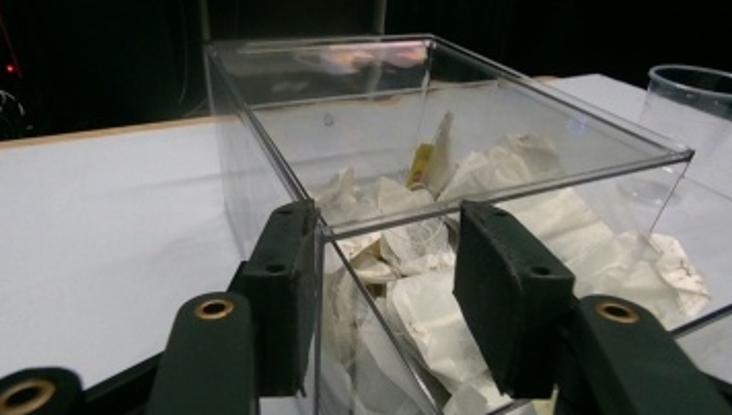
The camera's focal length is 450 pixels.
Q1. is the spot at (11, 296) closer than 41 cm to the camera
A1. yes

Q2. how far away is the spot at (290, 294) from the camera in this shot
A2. 7.2 cm.

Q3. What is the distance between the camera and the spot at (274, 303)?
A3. Estimated at 7.2 cm.

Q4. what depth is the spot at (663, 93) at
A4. Depth: 33.4 cm.

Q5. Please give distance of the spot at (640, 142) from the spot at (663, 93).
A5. Somewhere around 18.7 cm.

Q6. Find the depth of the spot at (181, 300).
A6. I'd say 23.9 cm.

